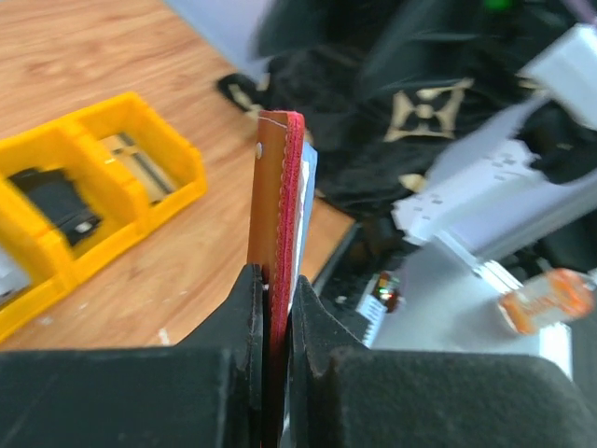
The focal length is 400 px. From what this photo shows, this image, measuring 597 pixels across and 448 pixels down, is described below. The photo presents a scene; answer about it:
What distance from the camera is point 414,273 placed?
81.9 centimetres

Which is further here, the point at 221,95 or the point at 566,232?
the point at 566,232

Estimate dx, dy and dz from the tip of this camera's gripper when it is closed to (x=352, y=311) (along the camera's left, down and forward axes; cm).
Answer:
(-9.6, 12.6, 53.0)

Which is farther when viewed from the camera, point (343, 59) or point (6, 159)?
point (343, 59)

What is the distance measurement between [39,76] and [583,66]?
2.316ft

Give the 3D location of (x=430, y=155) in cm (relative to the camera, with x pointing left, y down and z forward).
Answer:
(-22.8, -11.9, 70.8)

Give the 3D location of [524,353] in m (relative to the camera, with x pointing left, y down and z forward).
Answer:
(-0.481, 0.275, 0.867)

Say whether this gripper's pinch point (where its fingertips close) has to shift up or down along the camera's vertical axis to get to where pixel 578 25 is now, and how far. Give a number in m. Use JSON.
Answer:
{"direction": "up", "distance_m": 0.173}

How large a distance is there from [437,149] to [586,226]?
2241 mm

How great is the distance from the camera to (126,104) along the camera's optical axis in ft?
1.905

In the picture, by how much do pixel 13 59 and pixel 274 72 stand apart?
0.435 meters

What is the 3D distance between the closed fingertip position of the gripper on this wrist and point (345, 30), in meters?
0.180

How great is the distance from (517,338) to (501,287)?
0.386 feet

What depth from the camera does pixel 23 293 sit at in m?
0.434

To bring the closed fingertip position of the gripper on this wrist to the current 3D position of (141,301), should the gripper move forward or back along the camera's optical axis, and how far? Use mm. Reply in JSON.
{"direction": "forward", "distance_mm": 361}

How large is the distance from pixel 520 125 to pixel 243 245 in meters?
0.420

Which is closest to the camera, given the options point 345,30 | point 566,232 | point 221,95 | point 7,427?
point 7,427

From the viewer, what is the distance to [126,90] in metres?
0.686

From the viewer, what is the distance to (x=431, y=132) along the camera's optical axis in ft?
2.113

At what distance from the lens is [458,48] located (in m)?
0.215

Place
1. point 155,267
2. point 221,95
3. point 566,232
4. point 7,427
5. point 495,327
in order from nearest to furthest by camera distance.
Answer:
1. point 7,427
2. point 155,267
3. point 221,95
4. point 495,327
5. point 566,232

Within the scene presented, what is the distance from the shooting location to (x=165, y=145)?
1.954 feet

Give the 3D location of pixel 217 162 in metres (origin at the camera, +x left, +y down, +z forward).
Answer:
(0.142, -0.107, 0.704)

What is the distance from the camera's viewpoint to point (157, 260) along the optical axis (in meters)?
0.550

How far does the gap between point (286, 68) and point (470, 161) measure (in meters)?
0.433

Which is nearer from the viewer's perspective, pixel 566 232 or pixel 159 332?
pixel 159 332

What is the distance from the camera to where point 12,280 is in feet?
1.389
